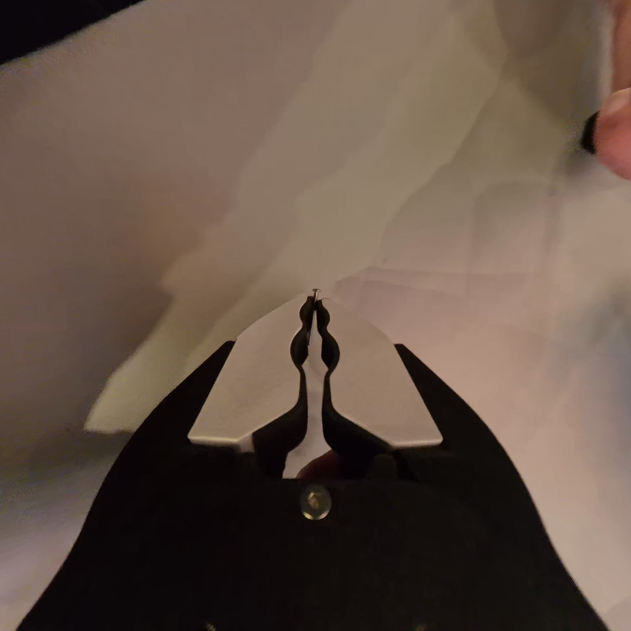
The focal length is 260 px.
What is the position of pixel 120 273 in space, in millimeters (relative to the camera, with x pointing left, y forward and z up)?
(115, 155, 24)

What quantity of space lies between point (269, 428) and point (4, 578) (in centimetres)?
23.3

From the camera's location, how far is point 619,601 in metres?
0.194

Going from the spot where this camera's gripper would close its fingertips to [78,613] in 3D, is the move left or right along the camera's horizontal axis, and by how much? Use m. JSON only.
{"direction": "left", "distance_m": 0.035}

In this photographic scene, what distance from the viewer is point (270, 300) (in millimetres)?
164

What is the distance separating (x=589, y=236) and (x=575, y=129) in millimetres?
71

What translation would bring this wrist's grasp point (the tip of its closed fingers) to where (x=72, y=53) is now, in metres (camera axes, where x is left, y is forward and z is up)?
(0.136, 0.002, 0.138)

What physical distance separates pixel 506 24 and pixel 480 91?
4.5 cm

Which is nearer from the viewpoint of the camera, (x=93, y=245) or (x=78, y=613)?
(x=78, y=613)

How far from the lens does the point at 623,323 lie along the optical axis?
7.26 inches

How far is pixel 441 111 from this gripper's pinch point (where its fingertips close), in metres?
0.146

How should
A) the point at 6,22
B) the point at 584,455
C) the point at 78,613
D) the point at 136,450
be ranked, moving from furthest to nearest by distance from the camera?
the point at 584,455, the point at 6,22, the point at 136,450, the point at 78,613

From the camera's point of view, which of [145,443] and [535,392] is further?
[535,392]

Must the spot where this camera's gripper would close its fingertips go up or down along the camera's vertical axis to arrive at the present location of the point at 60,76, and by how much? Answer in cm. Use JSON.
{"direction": "up", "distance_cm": 12.5}

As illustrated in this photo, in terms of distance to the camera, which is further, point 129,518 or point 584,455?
point 584,455

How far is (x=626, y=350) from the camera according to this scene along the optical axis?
185 mm

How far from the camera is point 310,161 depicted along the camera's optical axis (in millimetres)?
162

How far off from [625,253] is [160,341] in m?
0.313

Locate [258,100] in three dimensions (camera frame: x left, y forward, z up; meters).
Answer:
(0.034, 0.158, 0.128)

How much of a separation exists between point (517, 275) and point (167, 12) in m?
0.264

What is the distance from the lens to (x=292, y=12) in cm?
15.7

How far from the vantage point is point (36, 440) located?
0.509ft

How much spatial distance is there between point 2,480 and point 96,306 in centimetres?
11.5

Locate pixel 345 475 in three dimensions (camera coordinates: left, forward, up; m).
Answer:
(-0.016, 0.145, -0.087)

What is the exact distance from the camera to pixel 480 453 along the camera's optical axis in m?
0.062

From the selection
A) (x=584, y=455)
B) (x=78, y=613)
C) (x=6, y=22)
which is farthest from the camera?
(x=584, y=455)

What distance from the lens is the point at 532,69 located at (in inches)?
6.72
